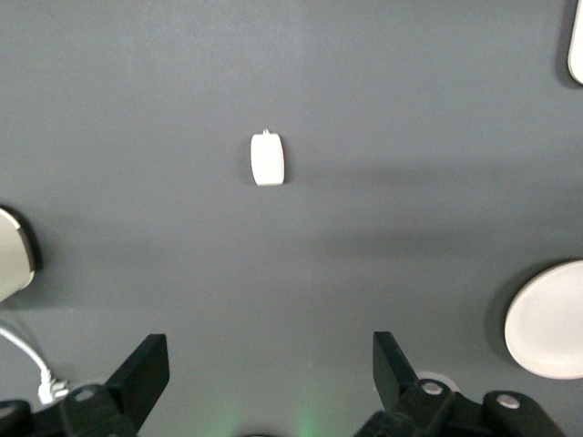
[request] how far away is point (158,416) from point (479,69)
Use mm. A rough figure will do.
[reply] 736
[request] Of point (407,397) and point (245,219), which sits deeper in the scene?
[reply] point (245,219)
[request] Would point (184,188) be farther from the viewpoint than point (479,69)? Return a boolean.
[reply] True
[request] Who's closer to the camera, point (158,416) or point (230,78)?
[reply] point (230,78)
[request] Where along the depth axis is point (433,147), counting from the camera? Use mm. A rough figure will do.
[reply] 442
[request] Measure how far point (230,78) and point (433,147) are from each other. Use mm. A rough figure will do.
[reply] 265
